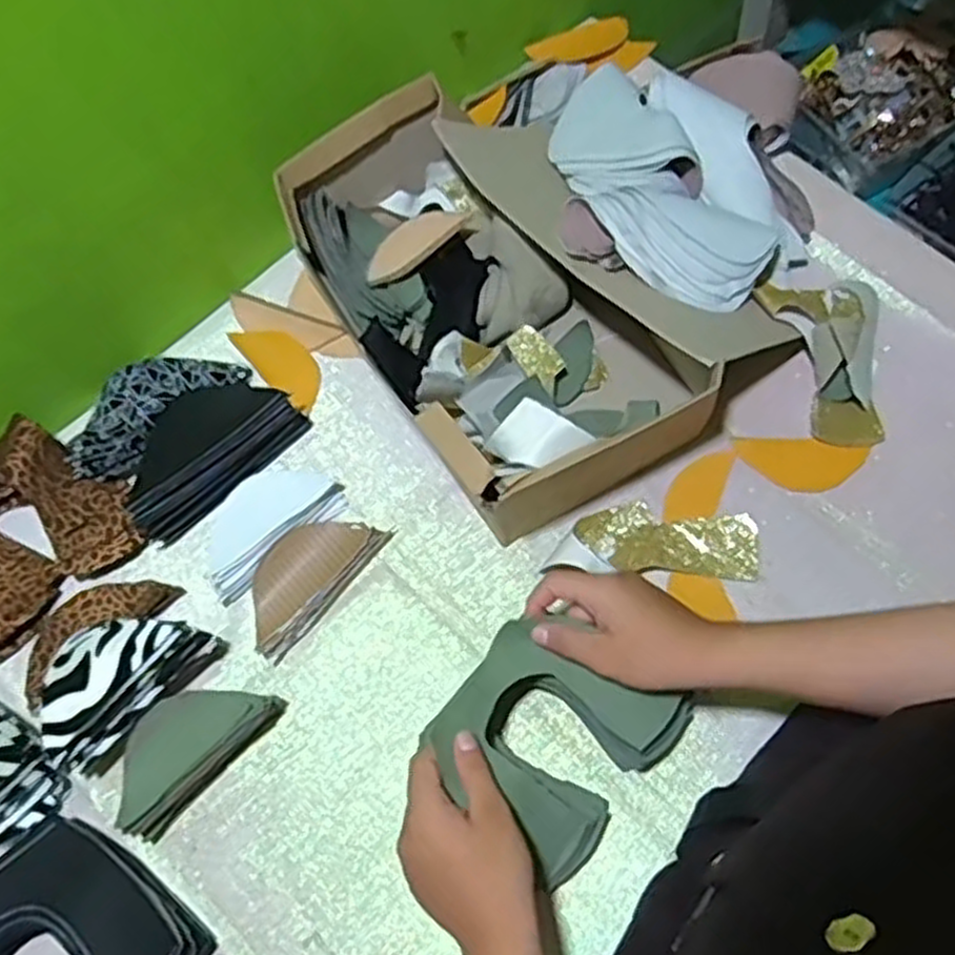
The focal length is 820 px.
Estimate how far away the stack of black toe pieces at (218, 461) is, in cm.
63.9
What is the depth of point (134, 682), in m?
0.539
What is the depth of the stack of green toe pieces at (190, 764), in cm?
56.4
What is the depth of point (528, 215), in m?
0.592
